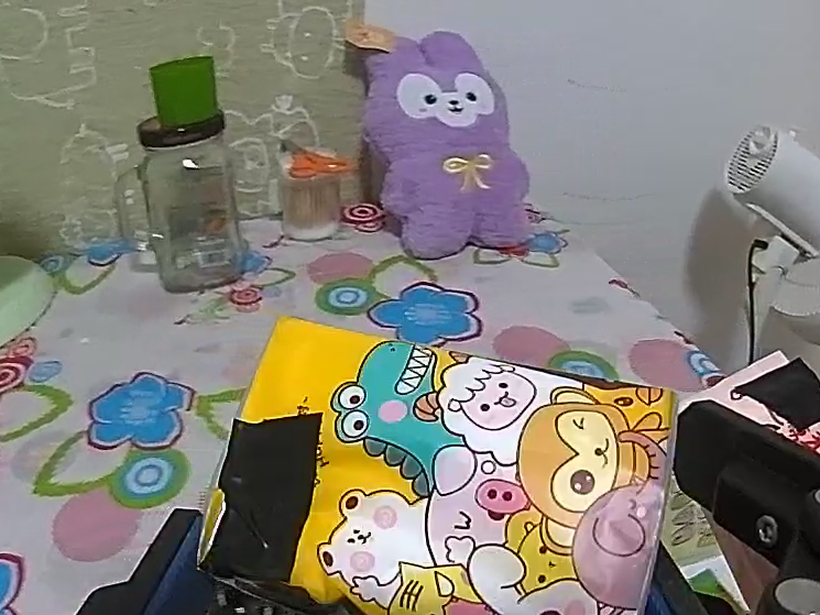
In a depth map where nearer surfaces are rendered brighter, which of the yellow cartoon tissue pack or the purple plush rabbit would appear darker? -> the purple plush rabbit
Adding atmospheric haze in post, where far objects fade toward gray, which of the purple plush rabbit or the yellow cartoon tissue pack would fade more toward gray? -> the purple plush rabbit
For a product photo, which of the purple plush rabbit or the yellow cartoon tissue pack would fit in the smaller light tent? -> the yellow cartoon tissue pack
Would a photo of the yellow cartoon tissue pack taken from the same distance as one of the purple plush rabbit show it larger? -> no
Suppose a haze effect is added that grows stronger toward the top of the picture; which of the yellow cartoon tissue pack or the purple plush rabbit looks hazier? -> the purple plush rabbit
